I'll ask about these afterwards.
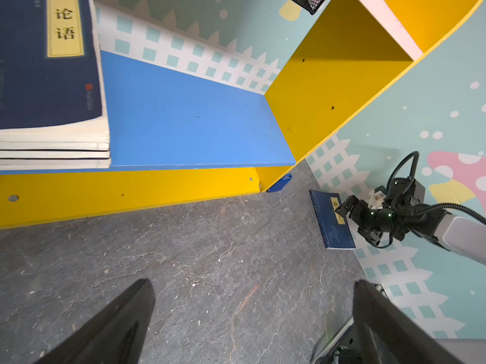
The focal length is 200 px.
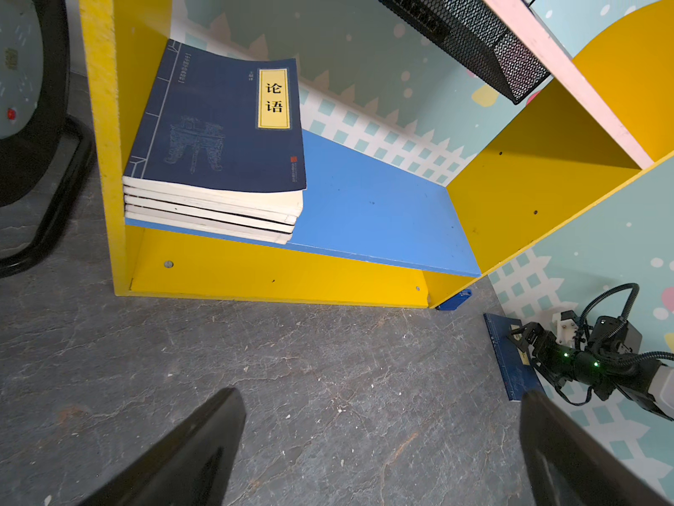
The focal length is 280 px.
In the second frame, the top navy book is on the left.
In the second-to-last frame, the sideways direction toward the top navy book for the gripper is left.
